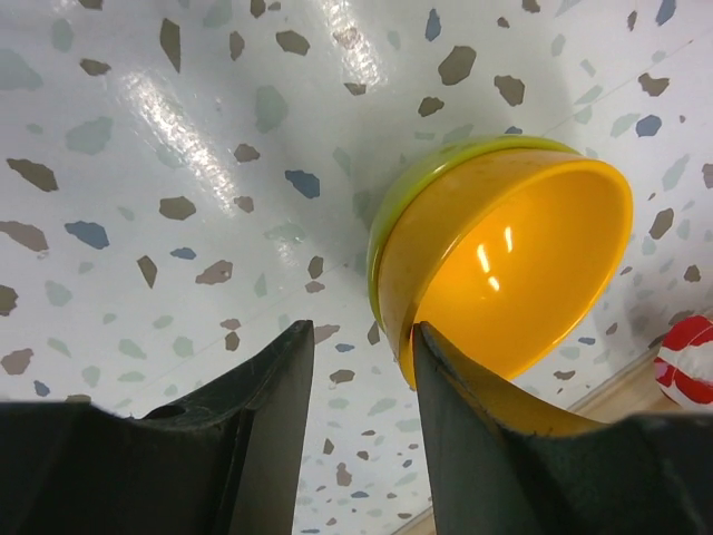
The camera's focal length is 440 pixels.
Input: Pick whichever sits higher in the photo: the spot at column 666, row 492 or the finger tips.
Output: The finger tips
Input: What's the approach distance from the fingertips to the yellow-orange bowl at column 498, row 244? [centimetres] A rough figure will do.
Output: 8 centimetres
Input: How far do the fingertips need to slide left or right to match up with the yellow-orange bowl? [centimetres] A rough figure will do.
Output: Right by 7 centimetres
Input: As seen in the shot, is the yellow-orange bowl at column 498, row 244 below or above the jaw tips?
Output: Above
